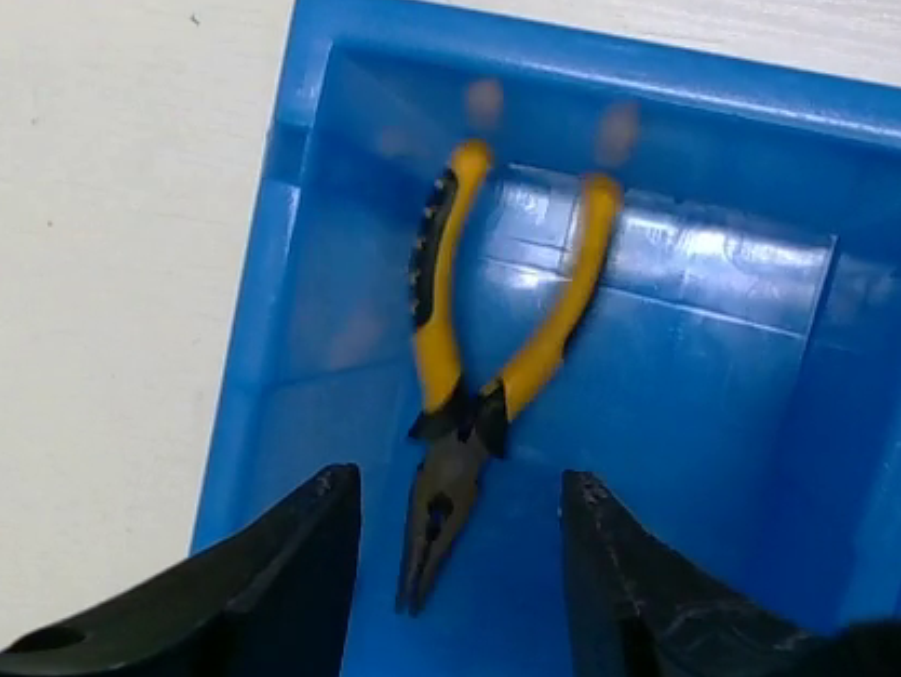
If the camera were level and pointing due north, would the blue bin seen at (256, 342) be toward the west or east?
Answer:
west
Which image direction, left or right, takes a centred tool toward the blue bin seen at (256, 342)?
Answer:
left
